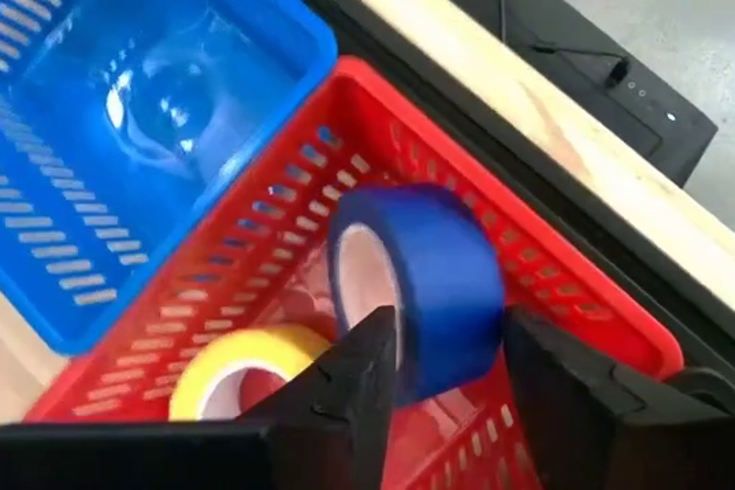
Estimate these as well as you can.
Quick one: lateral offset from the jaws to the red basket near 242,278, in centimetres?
6.8 cm left
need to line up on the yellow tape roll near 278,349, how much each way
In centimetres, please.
5.4 cm left / 2.6 cm down
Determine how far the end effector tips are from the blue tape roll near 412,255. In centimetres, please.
around 2.1 cm
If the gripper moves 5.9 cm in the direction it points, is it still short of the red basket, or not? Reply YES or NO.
NO
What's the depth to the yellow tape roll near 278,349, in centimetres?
around 14.2 cm
